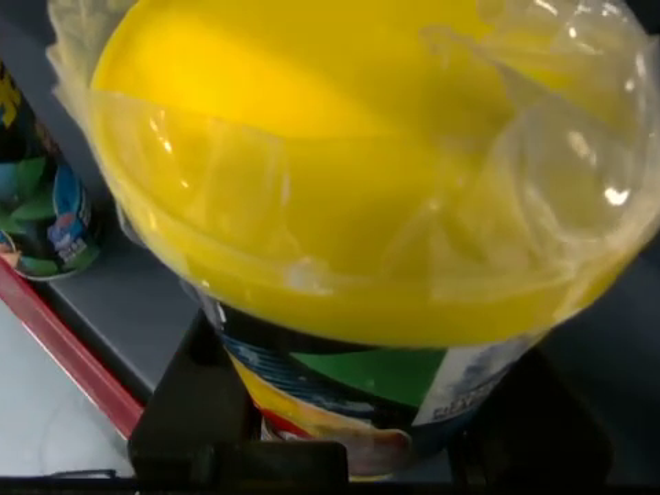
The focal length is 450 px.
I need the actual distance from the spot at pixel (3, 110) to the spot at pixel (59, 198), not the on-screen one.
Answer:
2.3 inches
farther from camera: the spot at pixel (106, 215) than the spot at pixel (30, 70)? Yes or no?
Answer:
No
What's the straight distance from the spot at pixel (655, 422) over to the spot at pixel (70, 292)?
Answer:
14.0 inches
